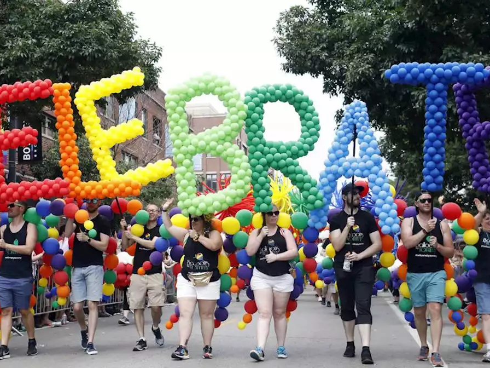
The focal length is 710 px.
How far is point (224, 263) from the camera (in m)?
8.688
